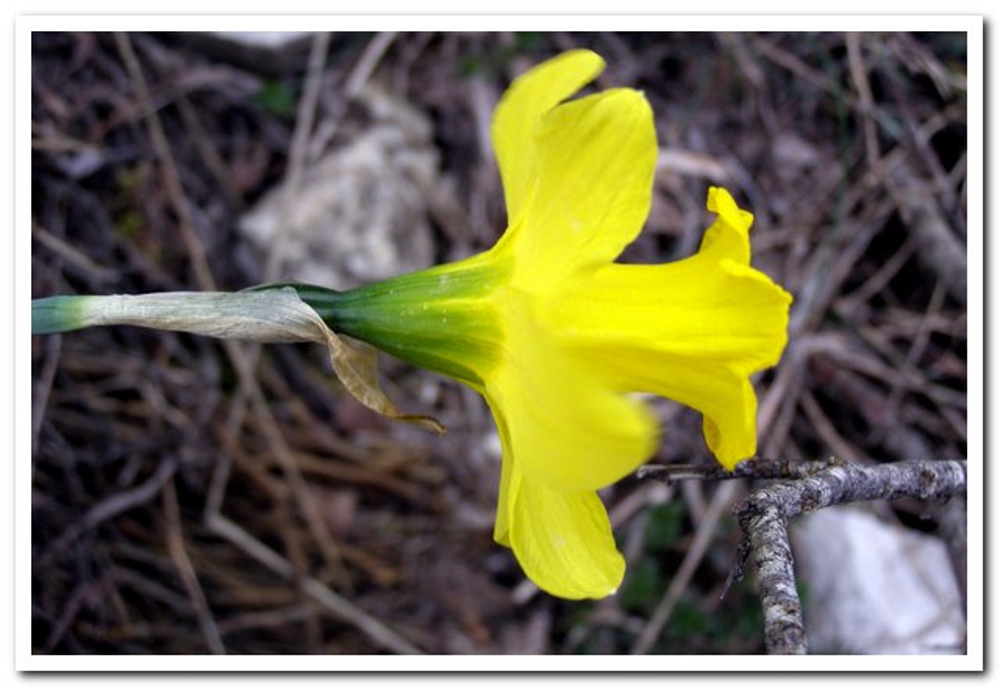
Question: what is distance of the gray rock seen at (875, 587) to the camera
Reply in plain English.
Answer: The camera depth at the gray rock seen at (875, 587) is 19.4cm.

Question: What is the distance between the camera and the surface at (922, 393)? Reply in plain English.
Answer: Along the camera's viewing axis, the surface at (922, 393) is 20.4cm out.

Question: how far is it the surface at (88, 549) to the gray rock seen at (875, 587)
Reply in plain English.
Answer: A string stretched from the surface at (88, 549) to the gray rock seen at (875, 587) would measure 10.3cm.

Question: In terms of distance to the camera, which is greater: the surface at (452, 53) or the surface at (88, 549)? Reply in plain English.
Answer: When the surface at (452, 53) and the surface at (88, 549) are compared by camera distance, the farther is the surface at (452, 53).

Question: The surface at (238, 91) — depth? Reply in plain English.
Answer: Measured from the camera, the surface at (238, 91) is 20.6cm away.

